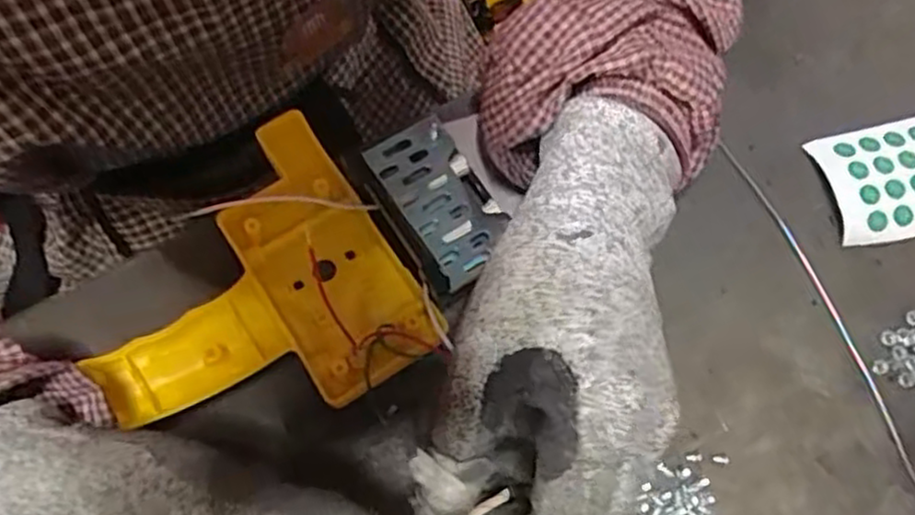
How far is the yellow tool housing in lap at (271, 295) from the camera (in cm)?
32.5
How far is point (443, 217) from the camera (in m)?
0.323
